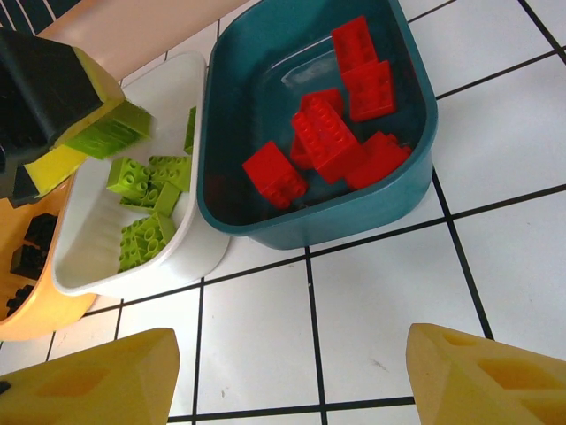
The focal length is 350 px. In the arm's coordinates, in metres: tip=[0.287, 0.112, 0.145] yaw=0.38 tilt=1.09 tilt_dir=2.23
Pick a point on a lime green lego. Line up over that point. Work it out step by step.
Lime green lego: pixel (128, 177)
Where the gripper would land: (405, 390)
Offset right in the image ≈ -0.213 m
Offset up in the image ≈ 0.193 m
Image right, in the arm's axes = (cos(yaw), sin(yaw)) = (cos(0.38), sin(0.38)) = (0.929, 0.371)
Image up, in the arm's axes = (-sin(yaw), cos(yaw)) = (-0.371, 0.929)
Move = offset right * image right + offset up * image up = -0.213 * (0.929, 0.371) + 0.193 * (-0.371, 0.929) = (-0.269, 0.100) m
Target = tip + move = (0.287, 0.112) + (-0.269, 0.100) = (0.018, 0.212) m
Distance to move = sqrt((-0.269)^2 + 0.100^2) = 0.287 m
Lined up before the move (within 0.02 m)? 0.287 >= 0.02, so no
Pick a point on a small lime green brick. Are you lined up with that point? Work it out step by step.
Small lime green brick: pixel (160, 199)
Where the gripper would land: (405, 390)
Offset right in the image ≈ -0.192 m
Offset up in the image ≈ 0.175 m
Image right, in the arm's axes = (cos(yaw), sin(yaw)) = (cos(0.38), sin(0.38)) = (0.929, 0.371)
Image up, in the arm's axes = (-sin(yaw), cos(yaw)) = (-0.371, 0.929)
Move = offset right * image right + offset up * image up = -0.192 * (0.929, 0.371) + 0.175 * (-0.371, 0.929) = (-0.243, 0.091) m
Target = tip + move = (0.287, 0.112) + (-0.243, 0.091) = (0.044, 0.203) m
Distance to move = sqrt((-0.243)^2 + 0.091^2) = 0.259 m
Lined up (within 0.02 m)? 0.259 >= 0.02, so no
